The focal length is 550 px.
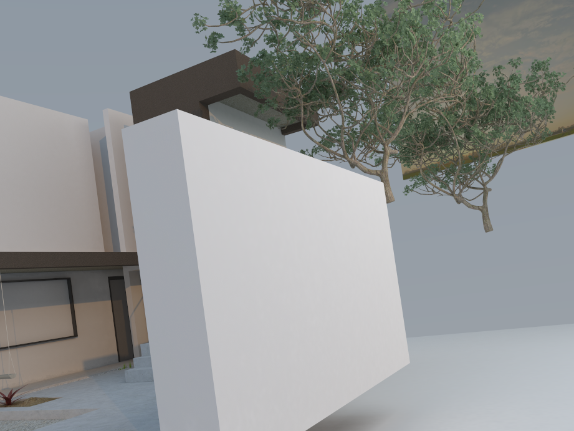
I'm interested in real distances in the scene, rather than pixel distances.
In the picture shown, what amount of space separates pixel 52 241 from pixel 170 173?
9152mm

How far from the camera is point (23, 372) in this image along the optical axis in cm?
1036

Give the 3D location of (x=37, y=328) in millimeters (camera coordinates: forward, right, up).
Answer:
(10826, -5025, -2262)

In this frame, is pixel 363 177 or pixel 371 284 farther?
pixel 363 177

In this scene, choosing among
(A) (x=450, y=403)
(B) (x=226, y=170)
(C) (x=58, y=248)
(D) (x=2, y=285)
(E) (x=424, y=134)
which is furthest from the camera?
(E) (x=424, y=134)

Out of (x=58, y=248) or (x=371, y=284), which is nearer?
(x=371, y=284)

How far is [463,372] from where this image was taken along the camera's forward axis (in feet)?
30.1

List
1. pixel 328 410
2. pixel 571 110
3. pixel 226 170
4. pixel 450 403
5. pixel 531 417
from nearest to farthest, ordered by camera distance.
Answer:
1. pixel 226 170
2. pixel 328 410
3. pixel 531 417
4. pixel 450 403
5. pixel 571 110

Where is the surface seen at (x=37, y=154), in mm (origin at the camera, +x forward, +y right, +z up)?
(11803, -5313, 1292)

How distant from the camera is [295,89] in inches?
349

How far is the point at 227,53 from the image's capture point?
10952 mm

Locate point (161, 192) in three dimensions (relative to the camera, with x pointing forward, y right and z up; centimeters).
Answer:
(360, -82, 15)

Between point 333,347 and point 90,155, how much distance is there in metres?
9.96

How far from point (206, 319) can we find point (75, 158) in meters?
10.5

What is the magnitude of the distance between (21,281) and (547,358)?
9.91m

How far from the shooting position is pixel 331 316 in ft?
16.6

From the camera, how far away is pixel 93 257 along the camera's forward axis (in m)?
10.0

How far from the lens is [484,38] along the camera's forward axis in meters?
20.1

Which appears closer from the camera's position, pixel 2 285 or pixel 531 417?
pixel 531 417

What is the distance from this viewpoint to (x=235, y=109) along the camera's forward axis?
491 inches

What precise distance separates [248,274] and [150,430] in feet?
5.63

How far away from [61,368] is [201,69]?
6745 millimetres

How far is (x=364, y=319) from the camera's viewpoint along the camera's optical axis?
5.80 m
